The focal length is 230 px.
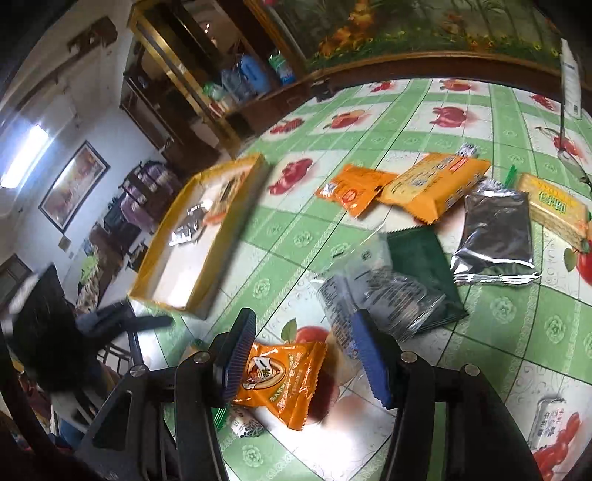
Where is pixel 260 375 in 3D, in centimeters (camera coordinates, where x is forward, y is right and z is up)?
(14.0, -2.9, -8.3)

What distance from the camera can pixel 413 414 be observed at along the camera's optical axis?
0.153 feet

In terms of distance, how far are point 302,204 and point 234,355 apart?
0.752ft

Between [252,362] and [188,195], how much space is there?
40.4cm

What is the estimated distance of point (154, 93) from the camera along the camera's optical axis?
2.418 metres

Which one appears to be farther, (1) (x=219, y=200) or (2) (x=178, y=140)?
(2) (x=178, y=140)

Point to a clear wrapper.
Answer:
(370, 292)

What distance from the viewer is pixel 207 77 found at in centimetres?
154.4

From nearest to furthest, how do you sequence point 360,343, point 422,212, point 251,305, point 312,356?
point 360,343
point 312,356
point 422,212
point 251,305

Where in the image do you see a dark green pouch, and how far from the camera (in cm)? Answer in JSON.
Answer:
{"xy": [426, 274], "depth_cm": 14.5}

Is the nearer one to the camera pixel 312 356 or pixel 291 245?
pixel 312 356

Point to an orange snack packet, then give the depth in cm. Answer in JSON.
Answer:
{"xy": [281, 381], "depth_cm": 13.1}

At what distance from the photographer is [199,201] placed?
452 millimetres

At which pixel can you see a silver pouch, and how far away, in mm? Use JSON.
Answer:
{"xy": [496, 237], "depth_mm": 119}

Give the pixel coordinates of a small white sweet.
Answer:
[548, 422]

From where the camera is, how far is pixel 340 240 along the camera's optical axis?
0.720 feet

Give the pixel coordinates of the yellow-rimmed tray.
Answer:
[174,303]

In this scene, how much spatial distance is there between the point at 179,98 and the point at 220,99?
2773 millimetres

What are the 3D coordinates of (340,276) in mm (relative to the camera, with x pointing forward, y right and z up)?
(154, 27, -15)

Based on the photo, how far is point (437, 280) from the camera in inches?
5.46

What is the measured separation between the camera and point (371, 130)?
32.0cm

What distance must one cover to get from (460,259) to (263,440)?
0.205 m

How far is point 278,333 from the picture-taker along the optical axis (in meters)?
0.190
